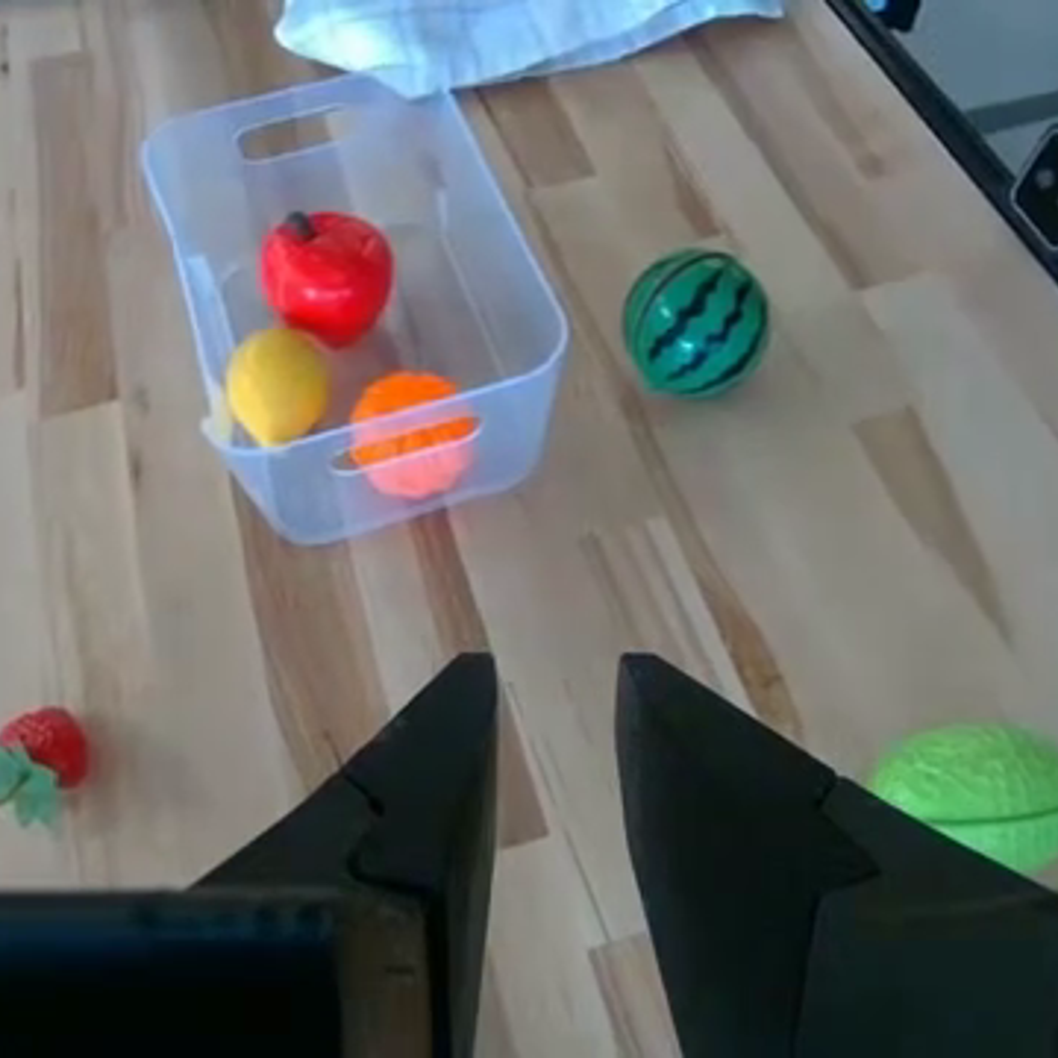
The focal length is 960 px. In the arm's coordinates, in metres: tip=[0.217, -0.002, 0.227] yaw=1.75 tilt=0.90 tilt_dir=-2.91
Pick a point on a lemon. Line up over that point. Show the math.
Lemon: pixel (274, 371)
Spot straight below the gripper: (564, 979)
Gap right in the image ~ -0.109 m
Gap up in the image ~ 0.220 m
Image right, in the arm's axes = (cos(yaw), sin(yaw)) = (cos(1.75), sin(1.75)) = (-0.178, 0.984)
Image up, in the arm's axes = (-sin(yaw), cos(yaw)) = (-0.984, -0.178)
Move = gap right * image right + gap up * image up = -0.109 * (-0.178, 0.984) + 0.220 * (-0.984, -0.178) = (-0.197, -0.146) m
New position = tip + move = (0.217, -0.002) + (-0.197, -0.146) = (0.020, -0.148) m
Length of the move = sqrt((-0.197)**2 + (-0.146)**2) = 0.245 m
Lined up already (within 0.02 m)? 0.245 >= 0.02, so no
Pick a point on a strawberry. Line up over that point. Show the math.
Strawberry: pixel (24, 765)
Spot straight below the gripper: (564, 979)
Gap right in the image ~ -0.185 m
Gap up in the image ~ 0.065 m
Image right, in the arm's axes = (cos(yaw), sin(yaw)) = (cos(1.75), sin(1.75)) = (-0.178, 0.984)
Image up, in the arm's axes = (-sin(yaw), cos(yaw)) = (-0.984, -0.178)
Move = gap right * image right + gap up * image up = -0.185 * (-0.178, 0.984) + 0.065 * (-0.984, -0.178) = (-0.031, -0.194) m
New position = tip + move = (0.217, -0.002) + (-0.031, -0.194) = (0.186, -0.196) m
Length of the move = sqrt((-0.031)**2 + (-0.194)**2) = 0.196 m
Lined up already (within 0.02 m)? 0.196 >= 0.02, so no
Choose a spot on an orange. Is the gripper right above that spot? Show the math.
Orange: pixel (424, 474)
Spot straight below the gripper: (564, 979)
Gap right in the image ~ -0.048 m
Gap up in the image ~ 0.177 m
Image right, in the arm's axes = (cos(yaw), sin(yaw)) = (cos(1.75), sin(1.75)) = (-0.178, 0.984)
Image up, in the arm's axes = (-sin(yaw), cos(yaw)) = (-0.984, -0.178)
Move = gap right * image right + gap up * image up = -0.048 * (-0.178, 0.984) + 0.177 * (-0.984, -0.178) = (-0.166, -0.079) m
New position = tip + move = (0.217, -0.002) + (-0.166, -0.079) = (0.051, -0.081) m
Length of the move = sqrt((-0.166)**2 + (-0.079)**2) = 0.184 m
Lined up (within 0.02 m)? 0.184 >= 0.02, so no
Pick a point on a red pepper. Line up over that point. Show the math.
Red pepper: pixel (324, 248)
Spot straight below the gripper: (564, 979)
Gap right in the image ~ -0.092 m
Gap up in the image ~ 0.282 m
Image right, in the arm's axes = (cos(yaw), sin(yaw)) = (cos(1.75), sin(1.75)) = (-0.178, 0.984)
Image up, in the arm's axes = (-sin(yaw), cos(yaw)) = (-0.984, -0.178)
Move = gap right * image right + gap up * image up = -0.092 * (-0.178, 0.984) + 0.282 * (-0.984, -0.178) = (-0.261, -0.141) m
New position = tip + move = (0.217, -0.002) + (-0.261, -0.141) = (-0.044, -0.143) m
Length of the move = sqrt((-0.261)**2 + (-0.141)**2) = 0.297 m
Lined up already (within 0.02 m)? 0.297 >= 0.02, so no
